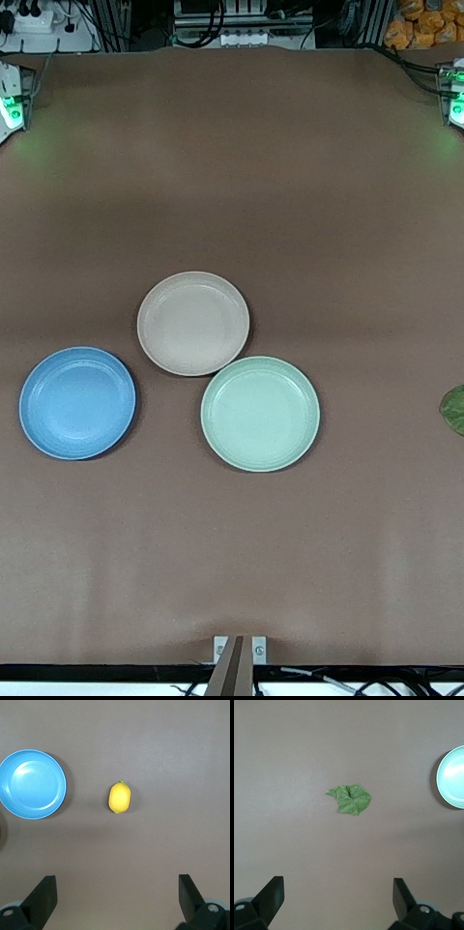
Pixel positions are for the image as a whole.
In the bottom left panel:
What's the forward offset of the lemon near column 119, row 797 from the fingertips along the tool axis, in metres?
Around 0.403 metres forward.

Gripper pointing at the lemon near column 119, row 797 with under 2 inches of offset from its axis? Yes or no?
yes

